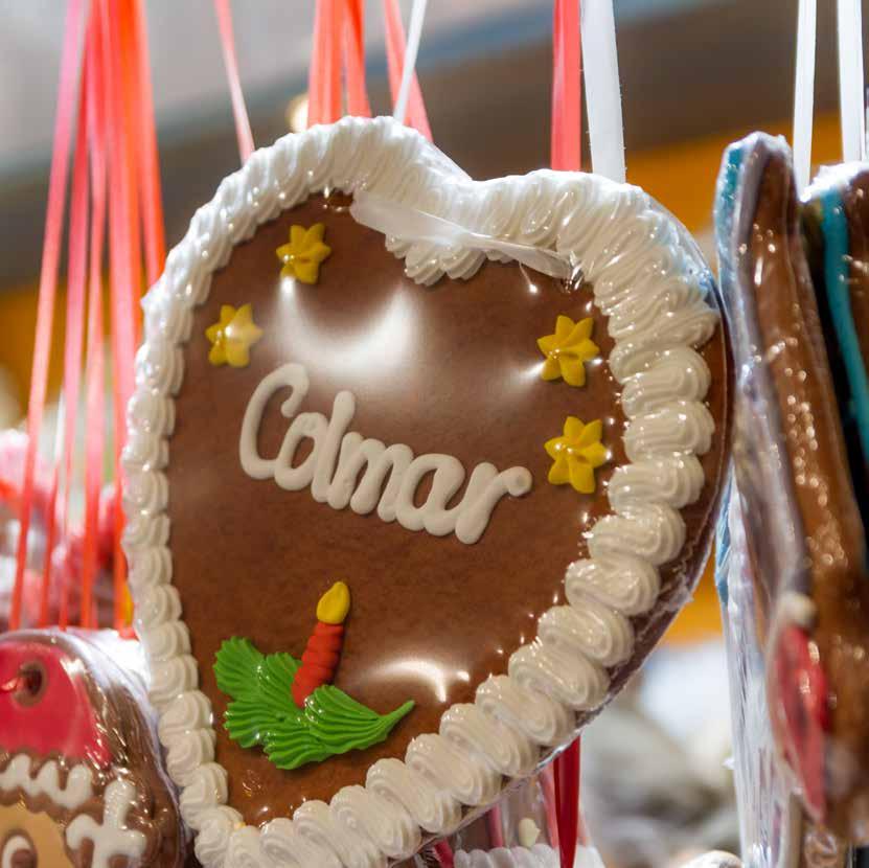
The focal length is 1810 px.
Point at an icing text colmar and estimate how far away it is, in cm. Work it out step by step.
Pixel: (372, 465)
Endpoints: (245, 419), (492, 511)
Span in pixels = sqrt((492 - 245)**2 + (511 - 419)**2) = 264 px
Real span ~ 6.8 cm
Distance = focal length * real span / span in pixels = 1810 * 6.8 / 264 = 46.6 cm
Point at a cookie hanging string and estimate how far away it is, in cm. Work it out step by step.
Pixel: (69, 353)
Endpoints: (61, 625), (86, 61)
Span in pixels = sqrt((86 - 61)**2 + (625 - 61)**2) = 565 px
Real span ~ 18.1 cm
Distance = focal length * real span / span in pixels = 1810 * 18.1 / 565 = 58.0 cm
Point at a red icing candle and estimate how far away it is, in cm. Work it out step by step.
Pixel: (318, 660)
Endpoints: (297, 705), (335, 624)
Span in pixels = sqrt((335 - 297)**2 + (705 - 624)**2) = 89 px
Real span ~ 2.3 cm
Distance = focal length * real span / span in pixels = 1810 * 2.3 / 89 = 46.8 cm
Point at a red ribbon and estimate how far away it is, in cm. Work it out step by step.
Pixel: (94, 328)
Endpoints: (90, 625), (94, 15)
Span in pixels = sqrt((94 - 90)**2 + (625 - 15)**2) = 610 px
Real span ~ 19.4 cm
Distance = focal length * real span / span in pixels = 1810 * 19.4 / 610 = 57.6 cm
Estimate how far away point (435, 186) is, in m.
0.47
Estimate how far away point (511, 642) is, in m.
0.44
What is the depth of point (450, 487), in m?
0.45
